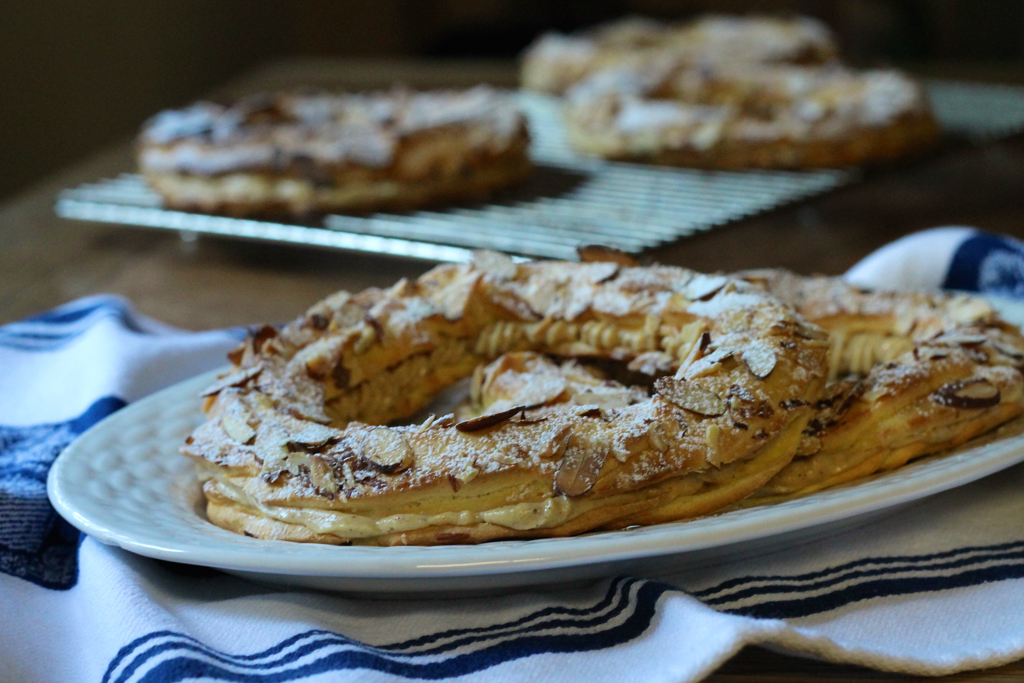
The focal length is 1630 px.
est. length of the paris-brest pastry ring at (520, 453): 0.175 metres
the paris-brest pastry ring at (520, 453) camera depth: 0.425 metres
